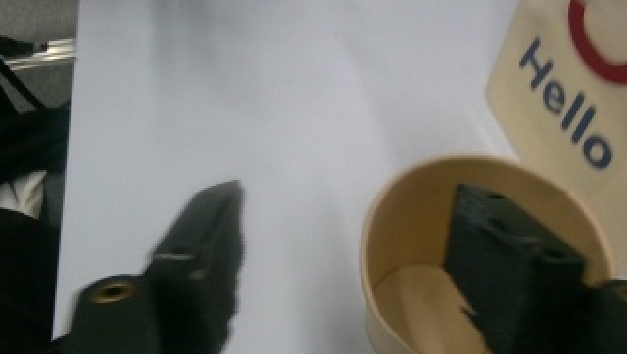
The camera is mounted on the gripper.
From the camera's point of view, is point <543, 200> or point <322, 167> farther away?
point <322, 167>

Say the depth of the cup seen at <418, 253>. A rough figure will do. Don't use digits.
twenty centimetres

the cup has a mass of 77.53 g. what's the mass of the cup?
the cup has a mass of 77.53 g.

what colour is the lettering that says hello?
dark blue

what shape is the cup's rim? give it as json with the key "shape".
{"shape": "round"}

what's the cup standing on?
the cup is on a white tabletop.

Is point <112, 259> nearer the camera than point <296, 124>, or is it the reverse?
point <112, 259>

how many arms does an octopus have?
an octopus has eight arms.

